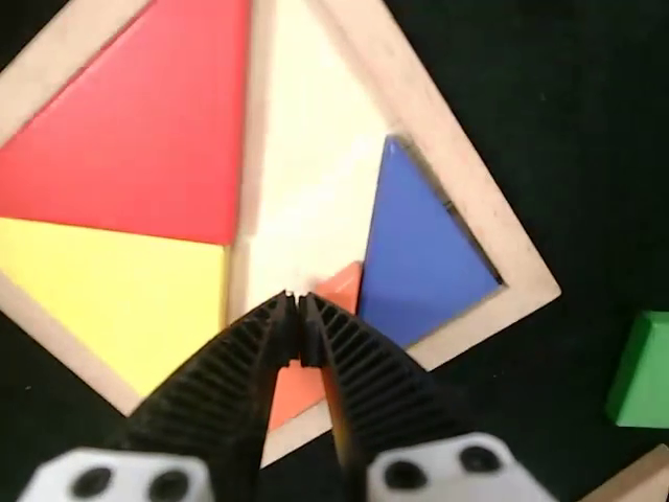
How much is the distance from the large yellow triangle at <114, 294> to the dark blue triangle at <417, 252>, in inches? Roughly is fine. Somewhere around 3 in.
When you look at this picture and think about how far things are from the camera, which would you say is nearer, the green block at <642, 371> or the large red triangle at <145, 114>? Should be the large red triangle.
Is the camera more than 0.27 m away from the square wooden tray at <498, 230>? no
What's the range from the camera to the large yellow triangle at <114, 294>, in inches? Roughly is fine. Looks like 5 in.
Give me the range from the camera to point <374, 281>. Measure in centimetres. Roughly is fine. I'd say 12 cm.
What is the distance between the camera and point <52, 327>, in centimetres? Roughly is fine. Maybe 13 cm.
